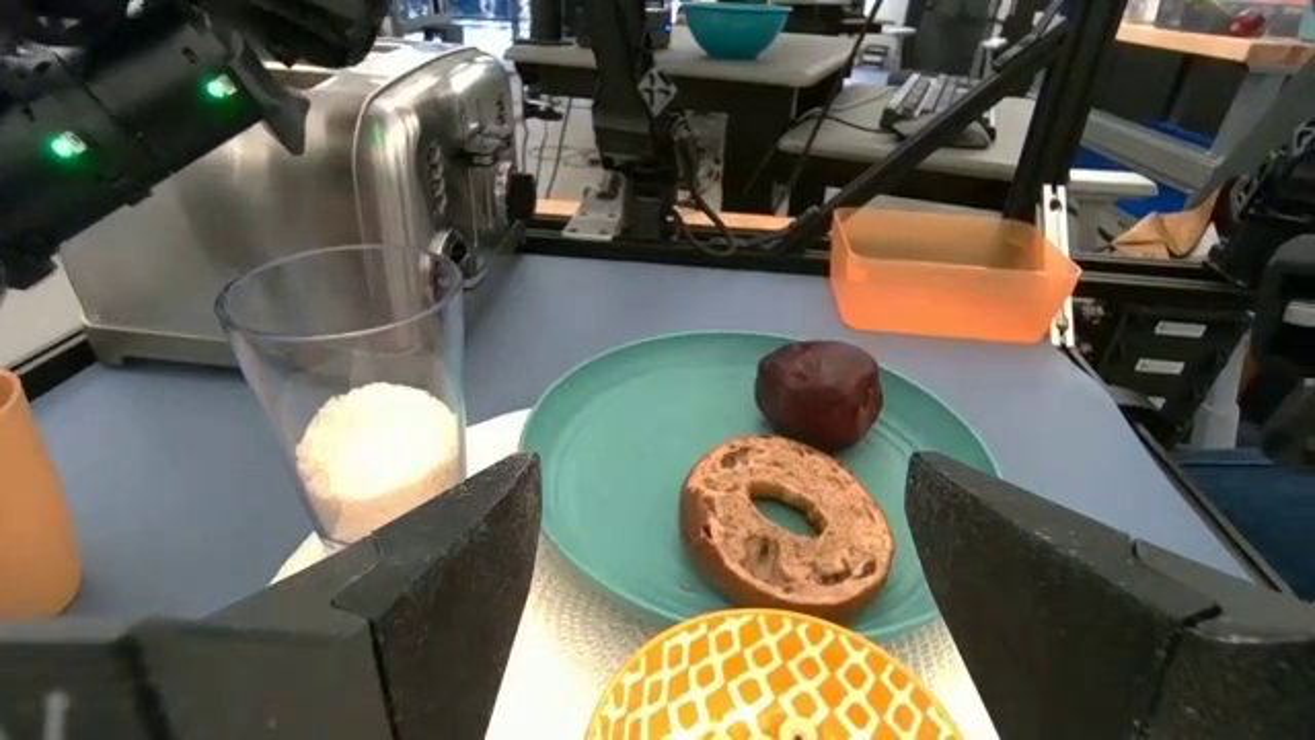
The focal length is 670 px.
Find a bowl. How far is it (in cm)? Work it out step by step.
Position in the image: (771, 679)
Edge pixels: (615, 674), (917, 674)
Size in the image = 917 - 615 = 302 px
Actual size: about 10.3 cm
Depth = focal length * actual size / size in the image = 670 * 10.3 / 302 = 22.9 cm
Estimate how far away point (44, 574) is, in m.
0.279
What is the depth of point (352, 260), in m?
0.282
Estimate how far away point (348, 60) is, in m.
0.316
